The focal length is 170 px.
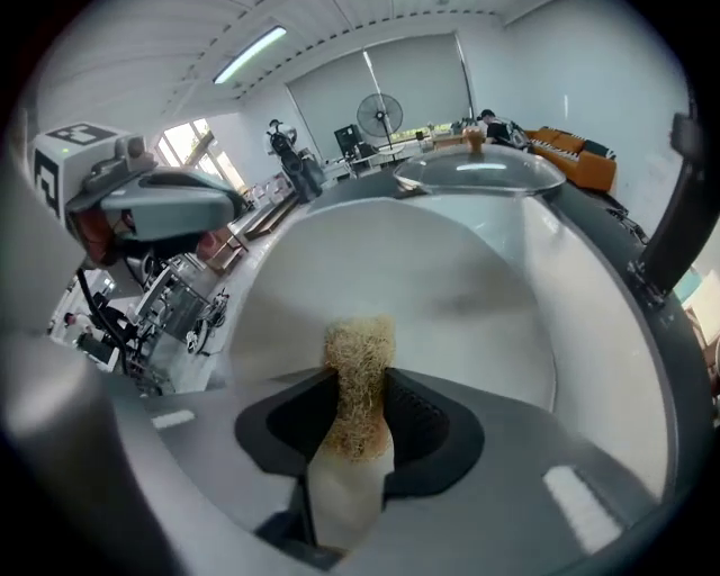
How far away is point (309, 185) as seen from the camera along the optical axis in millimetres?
3064

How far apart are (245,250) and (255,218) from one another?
1.003 m

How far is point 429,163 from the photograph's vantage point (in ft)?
0.994

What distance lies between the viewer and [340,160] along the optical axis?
3.376 meters

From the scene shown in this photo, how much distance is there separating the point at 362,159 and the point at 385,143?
45.97 inches

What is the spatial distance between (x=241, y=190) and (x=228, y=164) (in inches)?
39.59

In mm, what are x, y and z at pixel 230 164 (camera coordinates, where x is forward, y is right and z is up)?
(3719, -4039, 3620)

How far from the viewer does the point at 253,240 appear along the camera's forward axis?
9.406 feet

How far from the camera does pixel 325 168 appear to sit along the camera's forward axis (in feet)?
11.291

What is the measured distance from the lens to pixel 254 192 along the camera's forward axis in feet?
10.961

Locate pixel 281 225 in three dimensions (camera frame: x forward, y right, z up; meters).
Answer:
(2.825, -1.477, 1.061)

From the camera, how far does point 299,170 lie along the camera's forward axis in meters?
2.752

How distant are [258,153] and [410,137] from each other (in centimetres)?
364.6

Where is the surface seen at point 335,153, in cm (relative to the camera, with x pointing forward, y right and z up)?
(331.8, -62.5, 300.3)

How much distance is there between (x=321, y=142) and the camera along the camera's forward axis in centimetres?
313.2

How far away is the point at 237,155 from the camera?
3.257 meters
